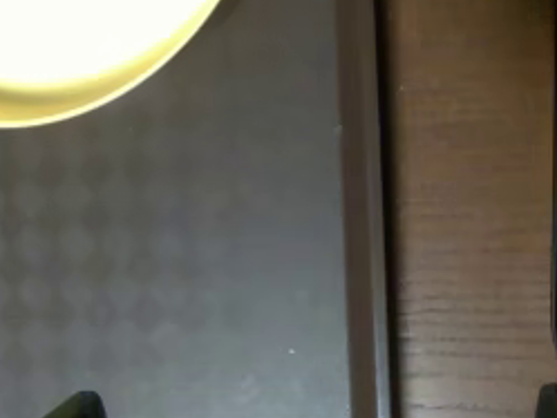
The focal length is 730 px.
Distance from pixel (300,289) to pixel (455,345), in inches? Leave out the unit.
Answer:
2.2
What distance separates pixel (372,191) from pixel (59,52), in inches? Leave out the unit.
Answer:
4.9
Please tell me the depth of pixel (300,289) as seen from the camera. Measure in inches. Leave out the unit.
Answer:
9.9
how about pixel (372,191), is it farther than 5 in from the camera
Answer:
yes
